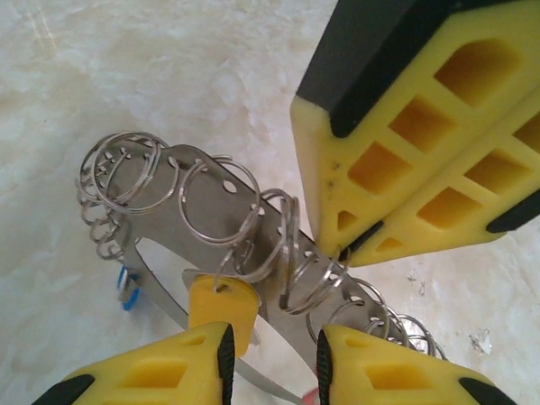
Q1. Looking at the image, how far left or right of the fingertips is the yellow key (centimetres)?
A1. 1.7 cm to the left to line up with the yellow key.

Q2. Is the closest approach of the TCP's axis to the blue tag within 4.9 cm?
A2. No.

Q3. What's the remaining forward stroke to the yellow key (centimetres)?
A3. 2.0 cm more.

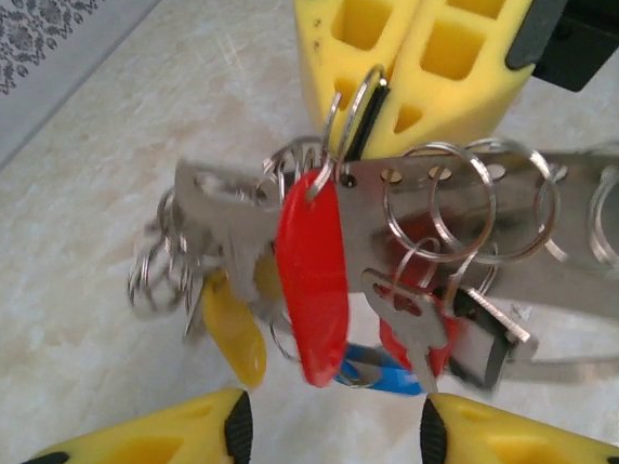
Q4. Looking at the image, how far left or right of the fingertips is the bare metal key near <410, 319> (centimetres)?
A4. 1.7 cm to the right to line up with the bare metal key near <410, 319>.

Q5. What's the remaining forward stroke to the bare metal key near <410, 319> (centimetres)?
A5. 1.0 cm more.

